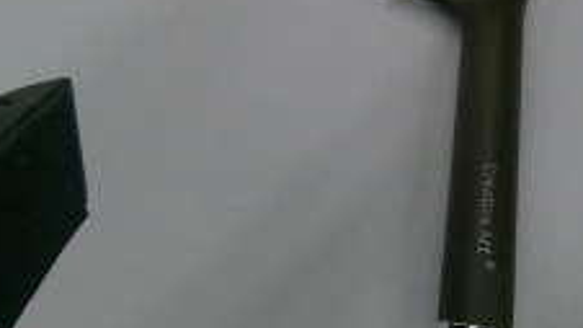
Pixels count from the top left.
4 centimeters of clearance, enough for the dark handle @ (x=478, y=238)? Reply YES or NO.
YES

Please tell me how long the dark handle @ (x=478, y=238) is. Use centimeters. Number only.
9.4

